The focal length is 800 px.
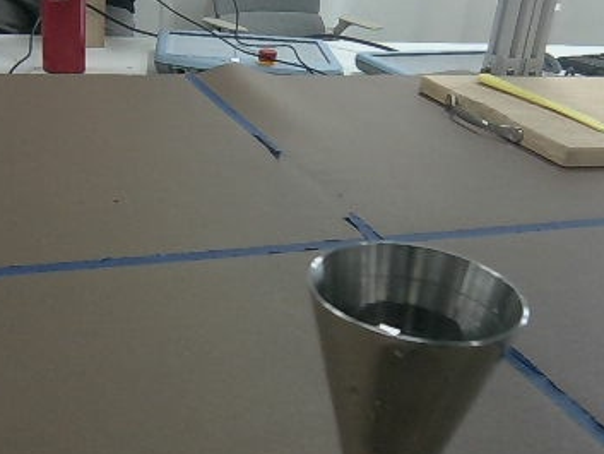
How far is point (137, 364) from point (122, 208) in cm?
17.2

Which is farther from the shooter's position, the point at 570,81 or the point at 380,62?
the point at 380,62

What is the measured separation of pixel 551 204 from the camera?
584 mm

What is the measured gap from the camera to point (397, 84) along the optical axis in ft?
2.855

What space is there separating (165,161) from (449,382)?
0.436 m

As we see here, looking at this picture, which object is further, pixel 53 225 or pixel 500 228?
pixel 500 228

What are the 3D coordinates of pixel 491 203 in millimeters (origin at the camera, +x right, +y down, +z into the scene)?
(134, -17, 574)

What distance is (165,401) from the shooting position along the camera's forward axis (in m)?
0.320

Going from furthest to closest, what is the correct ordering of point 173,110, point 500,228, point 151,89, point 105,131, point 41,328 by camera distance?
point 151,89 → point 173,110 → point 105,131 → point 500,228 → point 41,328

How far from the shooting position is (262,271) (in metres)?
0.435

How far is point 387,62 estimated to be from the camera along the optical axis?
134.9 cm

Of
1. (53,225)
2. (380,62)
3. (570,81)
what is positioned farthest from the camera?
(380,62)

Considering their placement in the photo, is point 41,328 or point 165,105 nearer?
point 41,328

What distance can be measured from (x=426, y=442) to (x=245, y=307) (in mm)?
226

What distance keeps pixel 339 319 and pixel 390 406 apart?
0.023 m

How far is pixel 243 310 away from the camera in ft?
1.291

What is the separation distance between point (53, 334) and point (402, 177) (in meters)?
0.323

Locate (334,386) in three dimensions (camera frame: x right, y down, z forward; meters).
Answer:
(0.007, 0.036, 0.181)

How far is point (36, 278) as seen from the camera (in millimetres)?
398

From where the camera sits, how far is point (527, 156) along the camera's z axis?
2.256ft

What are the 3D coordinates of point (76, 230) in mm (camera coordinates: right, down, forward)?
(-131, 2, 453)

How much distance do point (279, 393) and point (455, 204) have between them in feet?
0.884

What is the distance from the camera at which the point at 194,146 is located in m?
0.614
